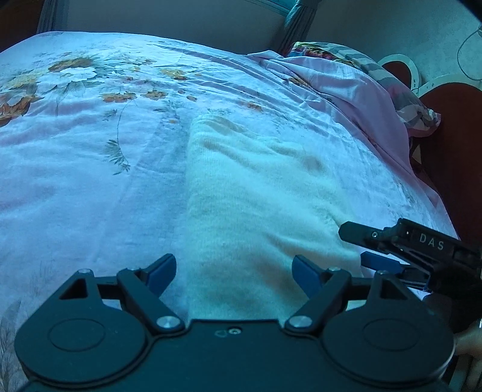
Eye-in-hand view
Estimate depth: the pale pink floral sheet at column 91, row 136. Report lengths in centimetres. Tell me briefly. Close to 21.5 cm.
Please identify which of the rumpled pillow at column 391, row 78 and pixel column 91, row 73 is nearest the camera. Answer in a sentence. Pixel column 91, row 73 is nearer the lens.
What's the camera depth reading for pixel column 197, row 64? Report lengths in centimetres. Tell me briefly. Estimated at 55.1 cm.
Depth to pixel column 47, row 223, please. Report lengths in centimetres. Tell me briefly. Estimated at 13.0 cm.
